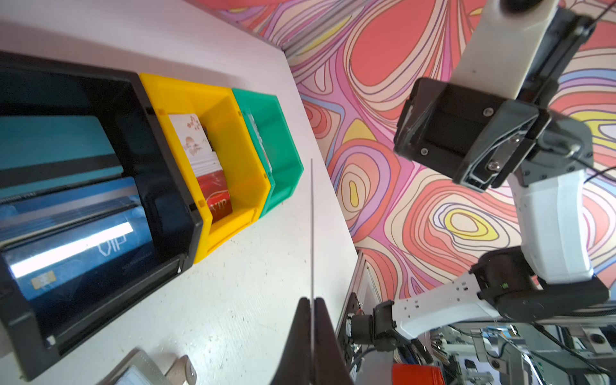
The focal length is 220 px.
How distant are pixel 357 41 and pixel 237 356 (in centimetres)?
78.3

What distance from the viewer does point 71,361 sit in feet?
0.556

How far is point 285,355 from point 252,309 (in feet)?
1.002

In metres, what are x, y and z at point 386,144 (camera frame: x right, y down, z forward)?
(0.252, -0.138, 0.712)

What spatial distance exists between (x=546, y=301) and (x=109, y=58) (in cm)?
64.8

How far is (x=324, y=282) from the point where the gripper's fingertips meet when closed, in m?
0.476

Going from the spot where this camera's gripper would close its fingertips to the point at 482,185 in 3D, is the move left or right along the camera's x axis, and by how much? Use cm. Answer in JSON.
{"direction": "right", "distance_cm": 13.7}

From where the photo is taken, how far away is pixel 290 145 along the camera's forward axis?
1.359 ft

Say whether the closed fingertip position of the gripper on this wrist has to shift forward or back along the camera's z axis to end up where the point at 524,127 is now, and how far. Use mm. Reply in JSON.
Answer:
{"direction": "forward", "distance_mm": 58}

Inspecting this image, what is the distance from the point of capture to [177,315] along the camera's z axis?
0.241 m

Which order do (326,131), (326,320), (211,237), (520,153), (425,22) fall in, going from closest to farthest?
(326,320) < (520,153) < (211,237) < (425,22) < (326,131)

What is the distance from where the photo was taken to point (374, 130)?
71.4 cm

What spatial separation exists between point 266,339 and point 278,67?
623 millimetres

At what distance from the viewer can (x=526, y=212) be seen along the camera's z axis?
10.96 inches

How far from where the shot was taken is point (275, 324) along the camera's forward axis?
36.3cm

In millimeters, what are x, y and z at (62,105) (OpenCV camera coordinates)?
(-210, -67, 182)

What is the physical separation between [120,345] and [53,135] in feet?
0.587

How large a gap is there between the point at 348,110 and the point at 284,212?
17.23 inches

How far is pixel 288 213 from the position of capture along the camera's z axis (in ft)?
1.571

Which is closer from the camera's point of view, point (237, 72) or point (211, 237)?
point (211, 237)

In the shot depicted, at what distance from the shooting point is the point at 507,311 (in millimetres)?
337

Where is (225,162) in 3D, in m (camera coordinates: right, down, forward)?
(-0.127, -0.038, 0.325)

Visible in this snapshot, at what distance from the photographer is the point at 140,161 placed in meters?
0.209

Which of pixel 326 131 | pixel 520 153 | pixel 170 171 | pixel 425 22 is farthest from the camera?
pixel 326 131

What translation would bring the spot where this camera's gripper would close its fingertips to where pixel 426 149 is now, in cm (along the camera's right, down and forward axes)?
(11.0, -8.6, 10.8)

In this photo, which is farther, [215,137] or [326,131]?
[326,131]

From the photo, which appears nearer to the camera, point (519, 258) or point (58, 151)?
point (58, 151)
